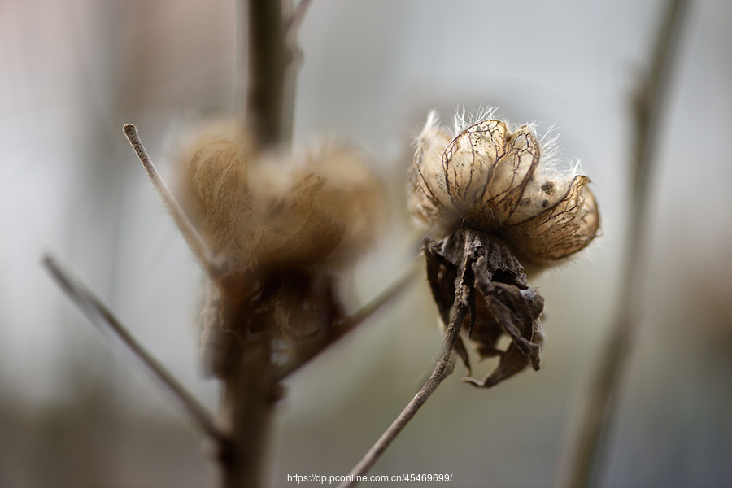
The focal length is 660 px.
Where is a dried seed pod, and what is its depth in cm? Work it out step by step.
Position in the image: (494, 233)
Edge pixels: (489, 111), (503, 379)
Apparent span = √((503 - 489)² + (379 - 111)²) = 268 px
True span ≈ 3.2 cm
Distance from the camera = focal length × true span / apparent span = 660 × 3.2 / 268 = 7.9 cm
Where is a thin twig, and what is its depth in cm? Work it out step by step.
Position in the image: (132, 345)
Edge pixels: (45, 257), (224, 439)
Apparent span = √((224 - 45)² + (439 - 257)²) = 255 px
True span ≈ 3.5 cm
Distance from the camera = focal length × true span / apparent span = 660 × 3.5 / 255 = 9.1 cm
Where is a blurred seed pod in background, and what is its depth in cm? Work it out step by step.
Position in the image: (280, 202)
Edge pixels: (179, 183), (381, 220)
Apparent span = √((381 - 179)² + (220 - 183)²) = 205 px
True span ≈ 2.7 cm
Distance from the camera = focal length × true span / apparent span = 660 × 2.7 / 205 = 8.7 cm
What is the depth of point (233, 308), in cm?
8.8
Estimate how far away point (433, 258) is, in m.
0.078
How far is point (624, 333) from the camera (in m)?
0.118
